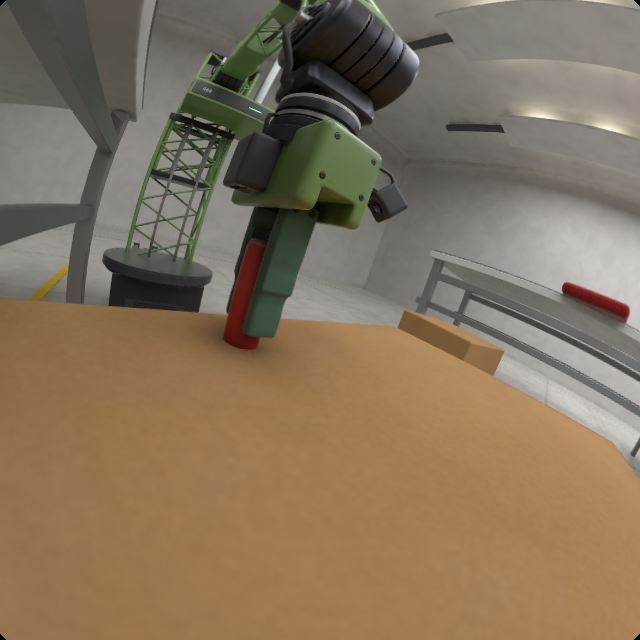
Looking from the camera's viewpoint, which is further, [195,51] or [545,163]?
[545,163]

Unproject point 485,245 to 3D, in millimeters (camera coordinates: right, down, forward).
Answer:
(3680, -1656, 5076)

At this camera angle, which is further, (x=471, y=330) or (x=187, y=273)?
(x=471, y=330)

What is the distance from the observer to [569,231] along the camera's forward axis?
3.57 meters

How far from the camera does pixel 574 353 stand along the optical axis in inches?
135.99

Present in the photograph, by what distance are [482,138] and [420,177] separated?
2464 mm

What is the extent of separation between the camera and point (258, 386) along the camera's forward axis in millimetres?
146

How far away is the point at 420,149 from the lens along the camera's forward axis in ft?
19.13

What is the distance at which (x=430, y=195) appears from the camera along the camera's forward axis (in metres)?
6.20

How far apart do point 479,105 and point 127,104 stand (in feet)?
17.54

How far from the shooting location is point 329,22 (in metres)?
0.10

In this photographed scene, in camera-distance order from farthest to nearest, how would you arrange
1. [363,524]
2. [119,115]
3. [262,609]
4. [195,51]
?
[195,51]
[119,115]
[363,524]
[262,609]

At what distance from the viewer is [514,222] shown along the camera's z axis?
4.54 metres

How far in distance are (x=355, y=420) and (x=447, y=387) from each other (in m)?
0.16

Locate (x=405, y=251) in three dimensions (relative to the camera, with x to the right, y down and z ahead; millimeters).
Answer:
(2252, -1804, 6723)

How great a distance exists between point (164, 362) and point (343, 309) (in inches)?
112.22

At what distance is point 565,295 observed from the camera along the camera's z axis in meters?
1.22

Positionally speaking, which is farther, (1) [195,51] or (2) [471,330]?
(2) [471,330]

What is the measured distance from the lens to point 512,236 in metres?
4.58

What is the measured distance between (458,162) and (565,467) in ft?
25.13

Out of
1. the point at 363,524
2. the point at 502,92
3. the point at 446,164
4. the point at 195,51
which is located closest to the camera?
the point at 363,524

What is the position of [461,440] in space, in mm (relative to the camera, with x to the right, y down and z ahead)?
(95, 81, 152)

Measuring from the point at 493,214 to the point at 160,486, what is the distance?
672.8 centimetres
